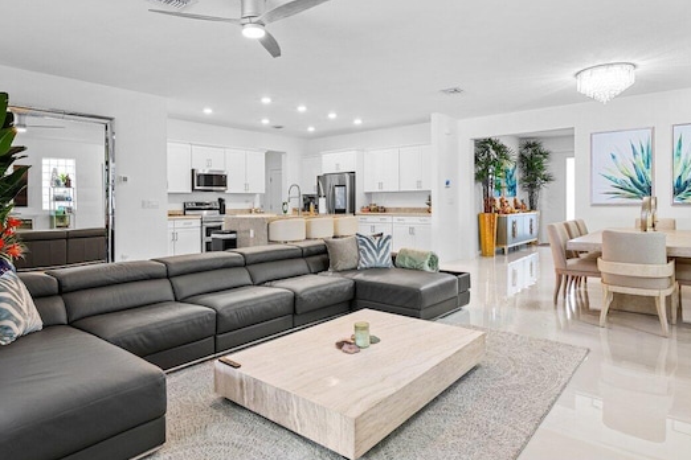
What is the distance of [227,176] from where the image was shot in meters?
8.23

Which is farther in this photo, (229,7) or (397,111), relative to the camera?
(397,111)

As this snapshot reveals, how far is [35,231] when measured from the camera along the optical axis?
194 inches

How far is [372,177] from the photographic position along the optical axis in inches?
356

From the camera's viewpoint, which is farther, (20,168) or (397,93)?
(397,93)

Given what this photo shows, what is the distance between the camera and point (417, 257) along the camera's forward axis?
4667mm

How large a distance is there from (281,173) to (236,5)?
21.7 ft

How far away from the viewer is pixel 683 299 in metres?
5.20

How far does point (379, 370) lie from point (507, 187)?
335 inches

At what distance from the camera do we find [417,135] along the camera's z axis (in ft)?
27.9

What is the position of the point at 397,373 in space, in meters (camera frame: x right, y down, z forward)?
(0.26, 0.74, 2.28)

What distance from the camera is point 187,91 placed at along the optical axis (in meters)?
5.67

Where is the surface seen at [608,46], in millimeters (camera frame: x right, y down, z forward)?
(2543, -1786, 4315)

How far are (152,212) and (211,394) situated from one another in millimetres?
4017

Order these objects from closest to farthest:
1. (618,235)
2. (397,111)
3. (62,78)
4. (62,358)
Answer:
(62,358) → (618,235) → (62,78) → (397,111)

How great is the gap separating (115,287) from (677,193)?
698cm

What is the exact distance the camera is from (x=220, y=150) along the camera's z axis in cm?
812

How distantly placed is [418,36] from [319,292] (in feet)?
8.16

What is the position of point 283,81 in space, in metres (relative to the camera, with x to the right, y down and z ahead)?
(-0.77, -1.85, 5.26)

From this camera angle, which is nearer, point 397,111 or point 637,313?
point 637,313

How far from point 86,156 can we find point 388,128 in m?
5.62

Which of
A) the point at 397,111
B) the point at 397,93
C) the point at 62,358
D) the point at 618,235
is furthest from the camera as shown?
the point at 397,111

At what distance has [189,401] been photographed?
2.49 metres
